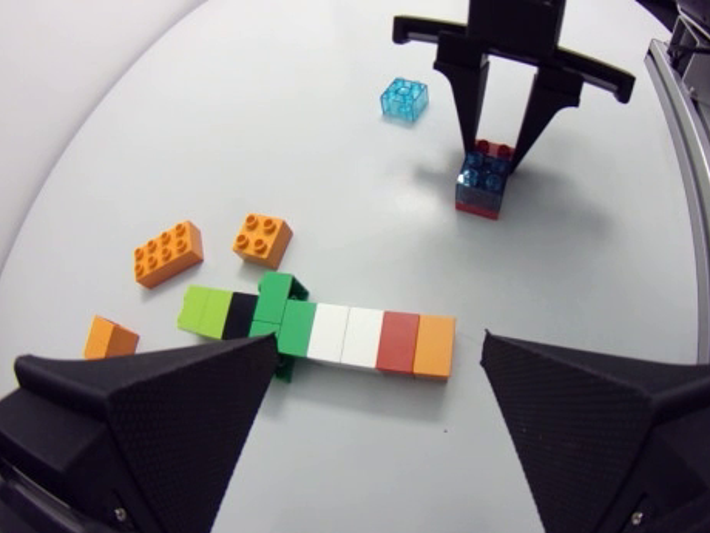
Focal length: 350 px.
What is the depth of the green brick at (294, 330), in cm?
19.4
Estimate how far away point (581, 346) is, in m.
0.19
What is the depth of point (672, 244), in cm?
20.0
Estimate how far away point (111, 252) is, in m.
0.28
